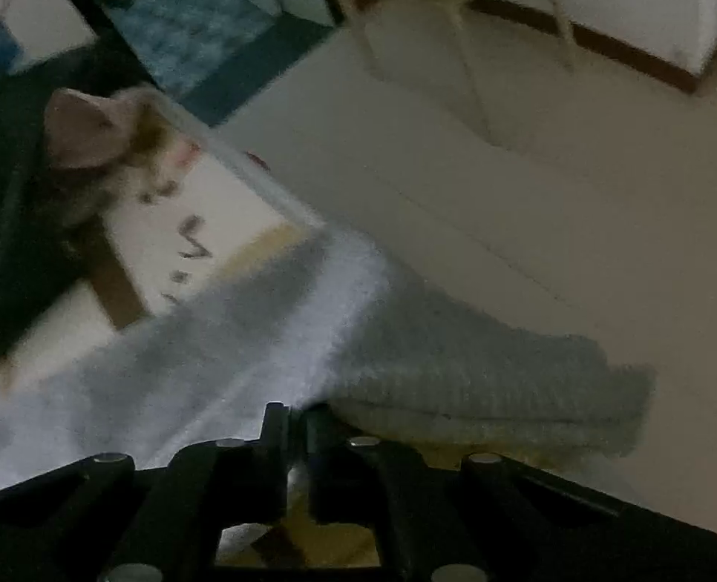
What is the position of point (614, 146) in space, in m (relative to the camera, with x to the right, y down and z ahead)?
(0.619, -0.340, 1.202)

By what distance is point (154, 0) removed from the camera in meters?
2.605

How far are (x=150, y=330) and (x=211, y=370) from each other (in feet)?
0.150

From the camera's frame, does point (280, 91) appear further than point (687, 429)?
Yes

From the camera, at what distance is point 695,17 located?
0.983 meters

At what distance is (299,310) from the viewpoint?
0.841 feet

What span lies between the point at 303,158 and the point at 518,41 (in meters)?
0.724

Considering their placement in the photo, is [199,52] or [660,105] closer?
[660,105]

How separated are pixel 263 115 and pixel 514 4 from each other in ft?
2.790

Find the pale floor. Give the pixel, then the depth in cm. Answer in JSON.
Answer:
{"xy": [638, 233], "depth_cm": 108.5}

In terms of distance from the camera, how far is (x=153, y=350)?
0.267 metres

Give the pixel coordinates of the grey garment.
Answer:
(453, 366)

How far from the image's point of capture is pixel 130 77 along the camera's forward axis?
435 millimetres

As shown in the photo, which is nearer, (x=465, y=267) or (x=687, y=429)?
(x=687, y=429)

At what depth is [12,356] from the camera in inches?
12.41

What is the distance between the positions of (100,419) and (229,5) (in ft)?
8.052

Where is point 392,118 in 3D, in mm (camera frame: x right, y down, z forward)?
(99, -474, 1481)

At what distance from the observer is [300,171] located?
58.68 inches

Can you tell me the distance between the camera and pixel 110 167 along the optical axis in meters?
0.389
